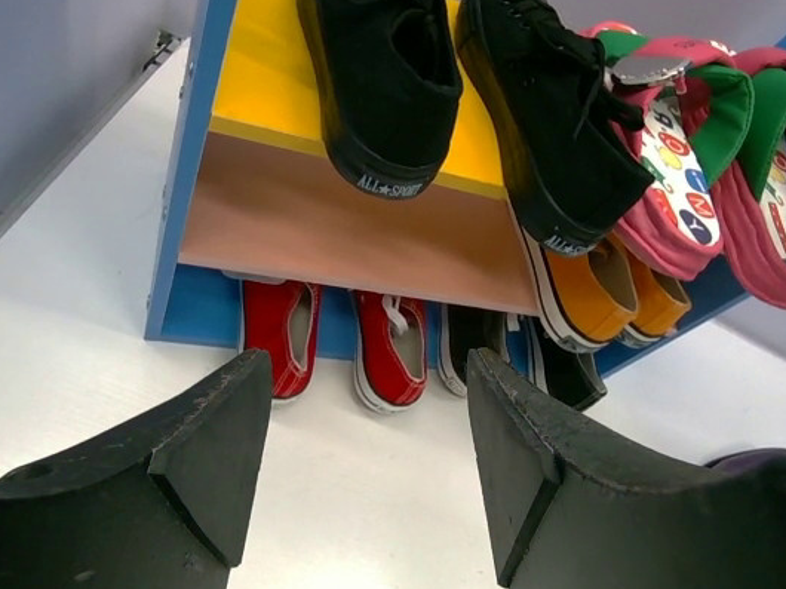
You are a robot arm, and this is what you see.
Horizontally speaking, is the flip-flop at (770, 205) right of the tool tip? yes
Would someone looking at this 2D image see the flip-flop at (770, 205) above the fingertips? Yes.
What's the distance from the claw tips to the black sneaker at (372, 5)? approx 22.0 centimeters
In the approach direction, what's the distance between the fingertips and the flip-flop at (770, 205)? 23.6 centimeters in the pointing direction.
